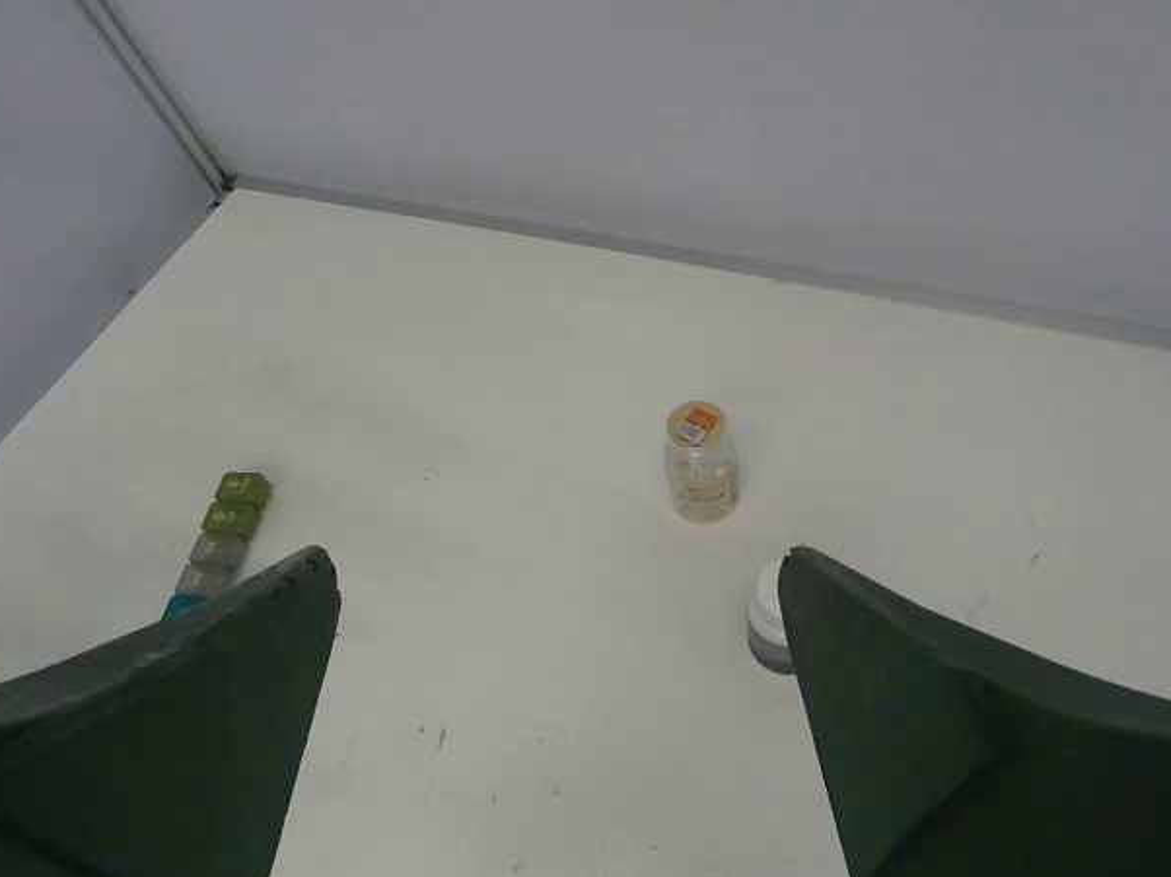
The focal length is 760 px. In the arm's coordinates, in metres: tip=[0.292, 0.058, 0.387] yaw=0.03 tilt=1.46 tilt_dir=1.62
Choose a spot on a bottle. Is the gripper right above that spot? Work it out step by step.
Bottle: pixel (701, 454)
Going straight down, the gripper lands at: (694, 829)
Error right in the image ~ 0.029 m
Error up in the image ~ 0.213 m
Image right, in the arm's axes = (cos(yaw), sin(yaw)) = (cos(0.03), sin(0.03)) = (1.000, 0.030)
Image up, in the arm's axes = (-sin(yaw), cos(yaw)) = (-0.030, 1.000)
Move = error right * image right + error up * image up = 0.029 * (1.000, 0.030) + 0.213 * (-0.030, 1.000) = (0.023, 0.214) m
New position = tip + move = (0.292, 0.058) + (0.023, 0.214) = (0.315, 0.272) m
Length of the move = sqrt(0.023**2 + 0.214**2) = 0.215 m
Lined up (within 0.02 m)? 0.215 >= 0.02, so no
